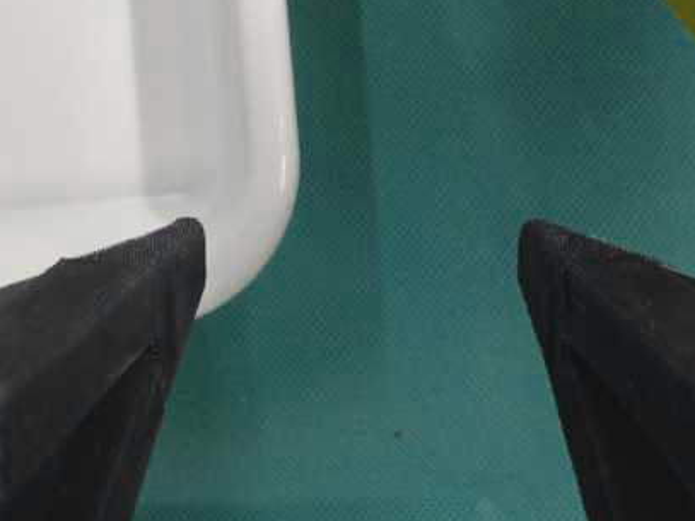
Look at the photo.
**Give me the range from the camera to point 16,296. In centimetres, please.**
about 12.3 cm

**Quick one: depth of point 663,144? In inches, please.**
about 9.4 in

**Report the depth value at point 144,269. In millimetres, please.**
about 140 mm

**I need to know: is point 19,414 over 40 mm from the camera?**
yep

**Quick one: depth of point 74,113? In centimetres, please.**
about 24.8 cm

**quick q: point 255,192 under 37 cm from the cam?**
yep

